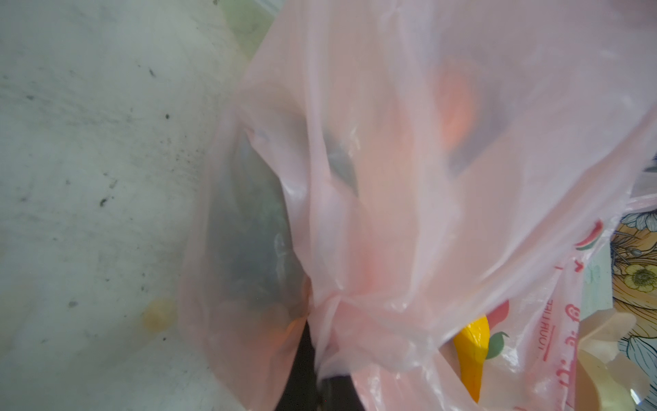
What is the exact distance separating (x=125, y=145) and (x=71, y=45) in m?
0.040

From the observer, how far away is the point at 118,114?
0.097 metres

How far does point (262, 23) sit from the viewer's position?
0.133 meters

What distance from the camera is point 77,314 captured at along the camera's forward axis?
86 mm

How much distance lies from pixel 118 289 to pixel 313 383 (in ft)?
0.282

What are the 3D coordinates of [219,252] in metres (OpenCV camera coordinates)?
(-0.051, 0.025, 0.116)

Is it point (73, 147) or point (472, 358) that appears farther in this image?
point (472, 358)

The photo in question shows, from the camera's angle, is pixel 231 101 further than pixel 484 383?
No

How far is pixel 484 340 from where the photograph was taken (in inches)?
6.91

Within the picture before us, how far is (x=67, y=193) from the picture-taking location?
87 mm

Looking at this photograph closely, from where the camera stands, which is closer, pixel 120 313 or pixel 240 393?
pixel 120 313

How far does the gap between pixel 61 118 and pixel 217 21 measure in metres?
0.081

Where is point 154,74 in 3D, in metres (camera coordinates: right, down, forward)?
(-0.076, -0.053, 0.105)

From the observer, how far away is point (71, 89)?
90 mm

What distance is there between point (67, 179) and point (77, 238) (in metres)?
0.021

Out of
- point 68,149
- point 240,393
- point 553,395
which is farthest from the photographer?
point 553,395

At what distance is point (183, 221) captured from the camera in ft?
0.347

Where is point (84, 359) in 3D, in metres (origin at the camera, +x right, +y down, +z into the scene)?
(-0.088, 0.056, 0.086)

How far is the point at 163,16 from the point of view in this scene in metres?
0.109

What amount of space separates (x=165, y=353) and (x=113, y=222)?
55mm

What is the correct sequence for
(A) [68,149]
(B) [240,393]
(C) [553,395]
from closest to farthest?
(A) [68,149]
(B) [240,393]
(C) [553,395]

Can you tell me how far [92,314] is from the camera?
8.8 centimetres

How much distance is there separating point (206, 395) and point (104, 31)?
0.155 meters
